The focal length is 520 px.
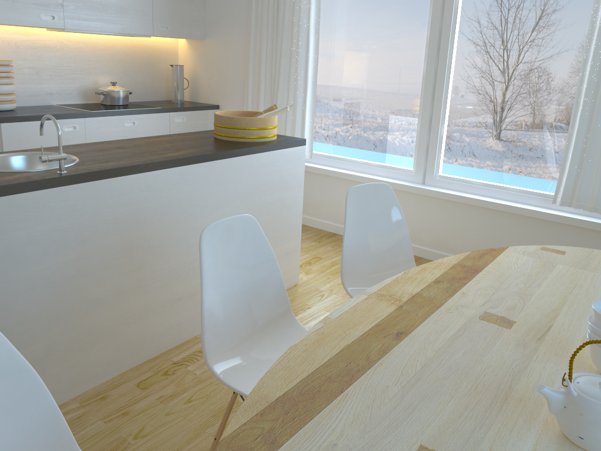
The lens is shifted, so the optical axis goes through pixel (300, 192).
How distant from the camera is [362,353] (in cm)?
128

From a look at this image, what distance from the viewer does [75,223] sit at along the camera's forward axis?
2.03 meters

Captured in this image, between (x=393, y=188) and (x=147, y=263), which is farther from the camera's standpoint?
(x=393, y=188)

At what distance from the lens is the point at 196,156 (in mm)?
2474

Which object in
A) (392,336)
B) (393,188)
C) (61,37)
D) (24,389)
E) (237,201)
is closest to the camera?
(24,389)

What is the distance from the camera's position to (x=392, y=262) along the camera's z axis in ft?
7.77

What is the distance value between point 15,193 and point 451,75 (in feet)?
9.52

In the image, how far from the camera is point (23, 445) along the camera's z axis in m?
1.07

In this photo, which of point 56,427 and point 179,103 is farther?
point 179,103

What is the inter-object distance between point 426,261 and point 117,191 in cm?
248

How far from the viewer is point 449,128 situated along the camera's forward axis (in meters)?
3.76

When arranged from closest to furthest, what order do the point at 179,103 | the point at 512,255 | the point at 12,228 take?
the point at 12,228 < the point at 512,255 < the point at 179,103

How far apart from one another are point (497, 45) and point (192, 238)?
2.39m

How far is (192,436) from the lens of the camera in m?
1.99

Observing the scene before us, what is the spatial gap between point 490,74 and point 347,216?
75.8 inches

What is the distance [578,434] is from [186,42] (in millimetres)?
4861

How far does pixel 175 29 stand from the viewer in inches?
183

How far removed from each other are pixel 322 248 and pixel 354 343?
107 inches

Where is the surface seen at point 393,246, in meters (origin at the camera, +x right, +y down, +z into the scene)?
(0.42, 0.24, 2.37)

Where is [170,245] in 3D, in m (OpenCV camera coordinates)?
(-0.61, 0.25, 2.45)

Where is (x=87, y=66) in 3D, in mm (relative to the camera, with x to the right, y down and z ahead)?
(-1837, -1090, 4473)

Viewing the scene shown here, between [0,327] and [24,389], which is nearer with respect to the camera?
[24,389]

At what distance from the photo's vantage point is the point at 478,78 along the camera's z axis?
11.7 ft
